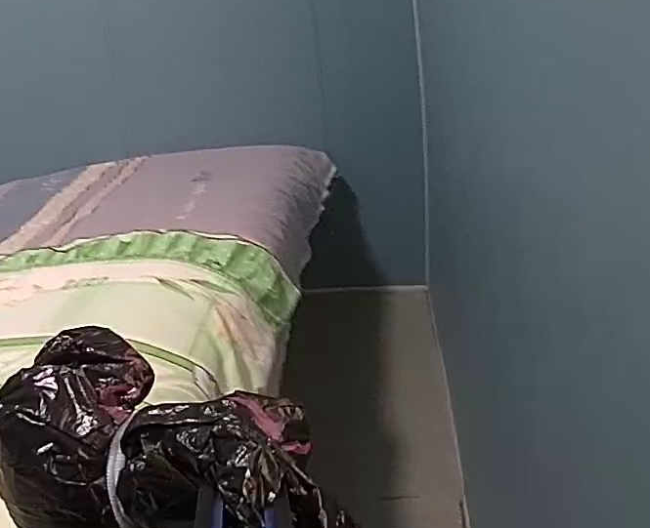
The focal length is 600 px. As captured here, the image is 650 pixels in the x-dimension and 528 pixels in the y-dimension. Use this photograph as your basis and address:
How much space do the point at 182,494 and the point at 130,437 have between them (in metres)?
0.020

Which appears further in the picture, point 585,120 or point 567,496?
point 567,496

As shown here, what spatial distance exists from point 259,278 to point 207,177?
23.25 inches

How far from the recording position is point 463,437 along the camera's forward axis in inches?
44.13

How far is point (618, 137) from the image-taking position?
38.3 centimetres

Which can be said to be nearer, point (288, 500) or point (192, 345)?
point (288, 500)

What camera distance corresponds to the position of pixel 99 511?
0.393 feet

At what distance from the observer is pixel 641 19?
31.5 centimetres

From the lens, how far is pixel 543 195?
0.587 meters

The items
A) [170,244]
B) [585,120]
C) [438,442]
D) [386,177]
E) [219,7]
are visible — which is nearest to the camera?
[585,120]

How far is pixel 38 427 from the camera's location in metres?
0.130

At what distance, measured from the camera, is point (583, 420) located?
0.469m

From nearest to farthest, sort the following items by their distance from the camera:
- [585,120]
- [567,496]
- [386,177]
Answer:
[585,120] → [567,496] → [386,177]

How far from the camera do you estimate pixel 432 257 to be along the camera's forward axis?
5.534 feet

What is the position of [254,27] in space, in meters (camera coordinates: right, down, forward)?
(-0.176, -0.662, 1.577)

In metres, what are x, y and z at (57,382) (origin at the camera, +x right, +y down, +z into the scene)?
(-0.068, 0.029, 0.140)

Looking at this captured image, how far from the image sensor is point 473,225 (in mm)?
1026

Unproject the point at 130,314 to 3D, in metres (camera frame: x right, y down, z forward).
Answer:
(-0.213, 0.054, 0.635)

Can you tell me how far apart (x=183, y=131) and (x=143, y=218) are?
65.3 centimetres

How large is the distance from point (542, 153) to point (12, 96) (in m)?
1.664

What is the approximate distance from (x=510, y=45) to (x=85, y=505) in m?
0.675

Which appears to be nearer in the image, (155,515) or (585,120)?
(155,515)

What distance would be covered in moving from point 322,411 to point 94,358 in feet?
3.971
